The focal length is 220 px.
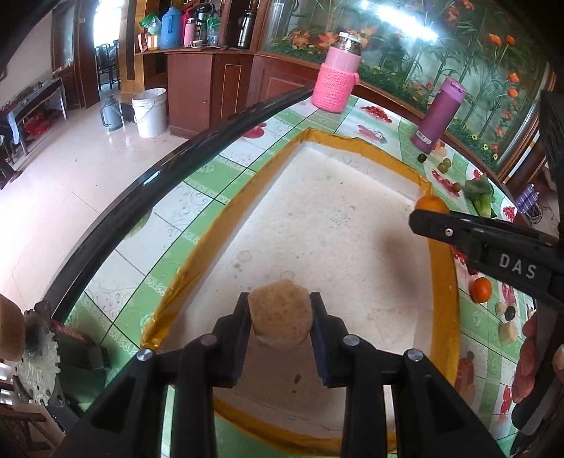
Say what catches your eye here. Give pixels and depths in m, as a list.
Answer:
- yellow-rimmed tray (439, 282): 0.158 m
- tan chunk (280, 313): 0.095 m
- purple bottle (439, 116): 0.333 m

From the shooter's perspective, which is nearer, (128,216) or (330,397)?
(330,397)

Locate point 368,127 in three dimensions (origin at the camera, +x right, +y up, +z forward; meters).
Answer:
(0.197, 0.253, 0.395)

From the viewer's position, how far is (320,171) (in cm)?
24.7

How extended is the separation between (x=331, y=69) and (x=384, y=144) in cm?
18.2

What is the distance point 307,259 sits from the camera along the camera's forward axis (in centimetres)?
17.6

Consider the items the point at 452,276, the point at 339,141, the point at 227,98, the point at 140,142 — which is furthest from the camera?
the point at 140,142

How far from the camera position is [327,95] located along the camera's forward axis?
1.170 ft

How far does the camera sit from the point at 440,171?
379 millimetres

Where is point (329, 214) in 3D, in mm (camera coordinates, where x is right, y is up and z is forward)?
(51, 29, 211)

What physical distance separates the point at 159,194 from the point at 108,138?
2095 mm

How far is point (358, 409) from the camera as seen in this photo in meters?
0.045

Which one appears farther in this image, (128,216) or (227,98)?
(227,98)

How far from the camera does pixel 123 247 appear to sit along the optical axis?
0.146 metres

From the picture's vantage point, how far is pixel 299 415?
0.350 ft

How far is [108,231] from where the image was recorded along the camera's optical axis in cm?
14.3

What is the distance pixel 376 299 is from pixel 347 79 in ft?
1.315

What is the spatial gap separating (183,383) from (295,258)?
13.3cm
